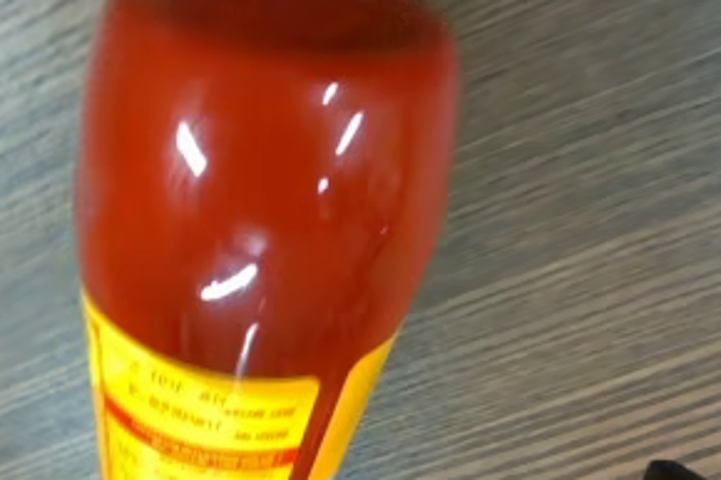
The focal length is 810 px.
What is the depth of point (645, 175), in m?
0.168
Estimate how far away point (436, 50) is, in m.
0.116
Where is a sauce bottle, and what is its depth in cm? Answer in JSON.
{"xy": [274, 75], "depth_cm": 10.4}
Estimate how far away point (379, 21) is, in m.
0.116
